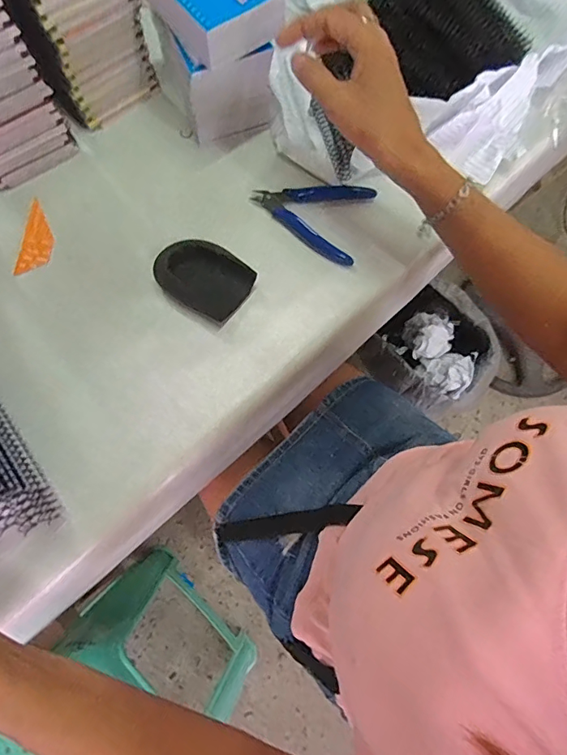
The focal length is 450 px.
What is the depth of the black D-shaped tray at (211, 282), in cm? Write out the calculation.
Opposite edges: (161, 251), (242, 304)
True span ≈ 9.3 cm
Span in pixels = √((242 - 161)² + (304 - 251)²) = 97 px
Distance from the camera = focal length × true span / span in pixels = 450 × 9.3 / 97 = 43.1 cm
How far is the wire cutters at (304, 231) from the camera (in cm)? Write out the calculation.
Opposite edges: (251, 196), (376, 196)
True span ≈ 13.0 cm
Span in pixels = 376 - 251 = 125 px
Distance from the camera = focal length × true span / span in pixels = 450 × 13.0 / 125 = 46.8 cm
